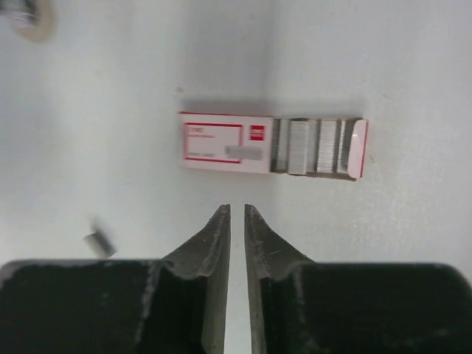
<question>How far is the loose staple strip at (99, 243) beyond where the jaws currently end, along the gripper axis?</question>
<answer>3.3 centimetres in the pointing direction.</answer>
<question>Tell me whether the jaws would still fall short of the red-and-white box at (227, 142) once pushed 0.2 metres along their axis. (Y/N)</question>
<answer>N</answer>
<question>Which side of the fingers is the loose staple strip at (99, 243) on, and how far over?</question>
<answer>Best guess: 12.0 centimetres left.</answer>
